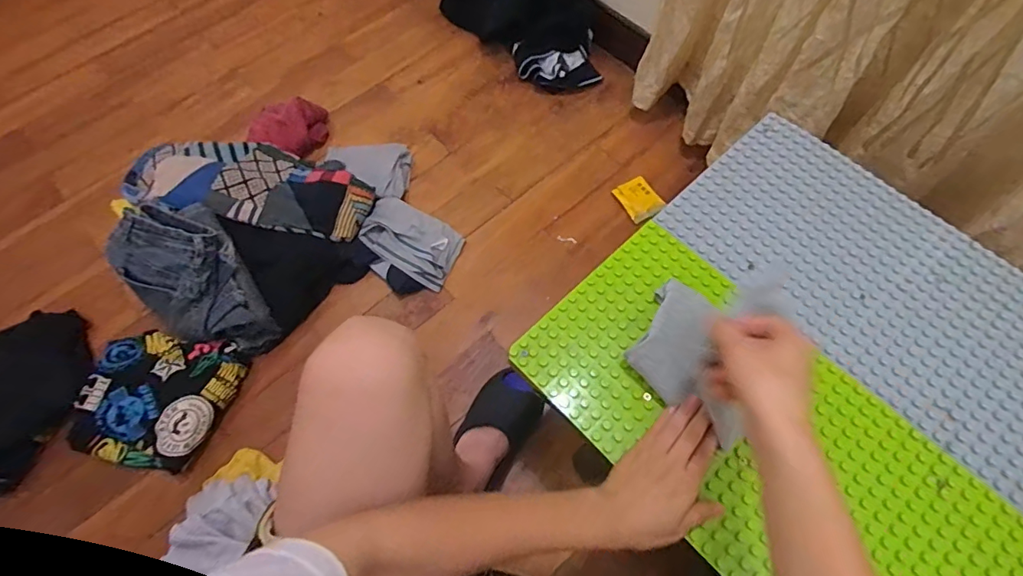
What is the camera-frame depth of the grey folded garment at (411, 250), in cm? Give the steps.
Edges: (362, 225), (450, 272)
True size across the view ≈ 19.1 cm
Apparent size = √((450 - 362)² + (272 - 225)²) = 100 px
Focal length ≈ 500 px
Depth = focal length · true size / apparent size = 500 · 19.1 / 100 = 95.5 cm
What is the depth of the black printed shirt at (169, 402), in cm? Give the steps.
Edges: (176, 337), (129, 468)
True size across the view ≈ 23.2 cm
Apparent size = √((176 - 129)² + (468 - 337)²) = 139 px
Depth = focal length · true size / apparent size = 500 · 23.2 / 139 = 83.5 cm
